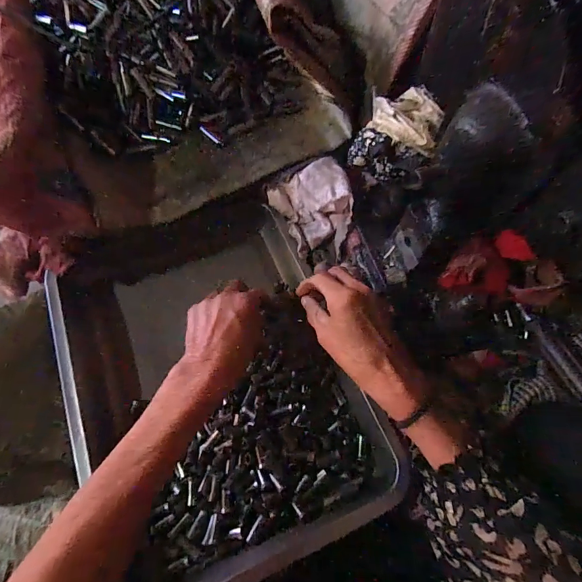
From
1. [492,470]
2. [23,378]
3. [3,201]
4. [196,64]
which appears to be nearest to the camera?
[492,470]

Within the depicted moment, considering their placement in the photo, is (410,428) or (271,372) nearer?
(410,428)

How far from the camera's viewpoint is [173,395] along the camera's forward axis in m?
0.296

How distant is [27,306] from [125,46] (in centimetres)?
32.8

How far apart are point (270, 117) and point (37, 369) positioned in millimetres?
417

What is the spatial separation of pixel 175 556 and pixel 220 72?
536mm

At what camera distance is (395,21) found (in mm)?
347

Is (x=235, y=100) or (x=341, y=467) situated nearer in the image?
(x=341, y=467)

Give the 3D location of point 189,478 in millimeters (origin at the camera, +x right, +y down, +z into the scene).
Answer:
(-97, 180, 351)

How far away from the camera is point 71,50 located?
42.9 cm

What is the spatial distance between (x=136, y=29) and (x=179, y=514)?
1.766 feet

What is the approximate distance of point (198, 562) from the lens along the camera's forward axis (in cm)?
32.7

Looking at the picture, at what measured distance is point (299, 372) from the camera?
40.9 centimetres

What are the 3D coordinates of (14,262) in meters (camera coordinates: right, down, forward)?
(-0.308, -0.032, 0.407)

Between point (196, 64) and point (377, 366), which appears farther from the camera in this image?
point (196, 64)

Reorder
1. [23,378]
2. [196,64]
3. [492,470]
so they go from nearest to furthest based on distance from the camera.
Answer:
1. [492,470]
2. [23,378]
3. [196,64]

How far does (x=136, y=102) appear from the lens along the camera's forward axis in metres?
0.456

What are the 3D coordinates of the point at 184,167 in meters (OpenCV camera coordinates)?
(-0.132, -0.153, 0.452)

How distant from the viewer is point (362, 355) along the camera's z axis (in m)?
0.299

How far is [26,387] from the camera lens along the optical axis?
16.30 inches

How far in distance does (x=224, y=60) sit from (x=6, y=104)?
24.9 centimetres

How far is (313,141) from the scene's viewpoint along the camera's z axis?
1.509 ft

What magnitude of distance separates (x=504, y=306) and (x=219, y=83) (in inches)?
17.13
